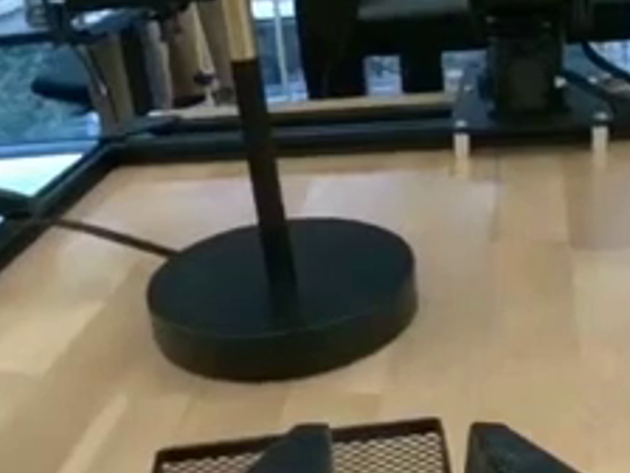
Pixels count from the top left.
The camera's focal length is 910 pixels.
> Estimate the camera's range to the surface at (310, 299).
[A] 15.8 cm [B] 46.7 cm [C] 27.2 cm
B
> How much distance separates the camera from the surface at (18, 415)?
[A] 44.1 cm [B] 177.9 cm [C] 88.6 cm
A
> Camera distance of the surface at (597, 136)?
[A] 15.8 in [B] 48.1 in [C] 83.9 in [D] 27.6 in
D
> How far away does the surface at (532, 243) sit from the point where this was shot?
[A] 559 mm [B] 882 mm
A
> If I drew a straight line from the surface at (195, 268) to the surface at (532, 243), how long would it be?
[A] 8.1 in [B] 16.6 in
A
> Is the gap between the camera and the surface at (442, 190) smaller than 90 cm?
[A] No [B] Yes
B
